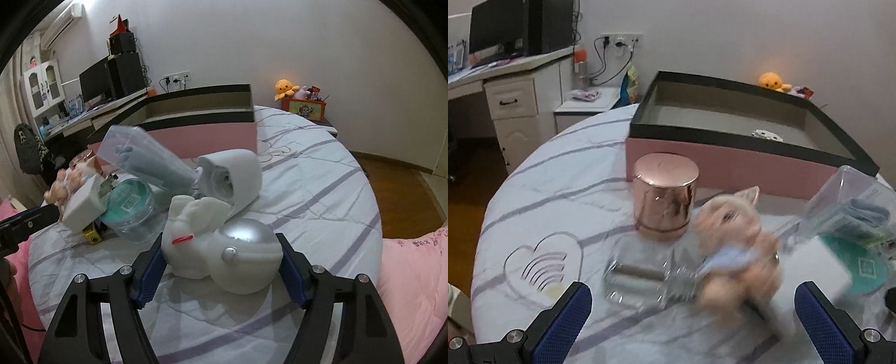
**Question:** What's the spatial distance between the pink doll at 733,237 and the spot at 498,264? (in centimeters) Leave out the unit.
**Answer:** 16.3

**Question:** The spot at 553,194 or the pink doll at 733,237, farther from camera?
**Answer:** spot at 553,194

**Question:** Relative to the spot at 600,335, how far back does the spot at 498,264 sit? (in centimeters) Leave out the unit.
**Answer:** 2.5

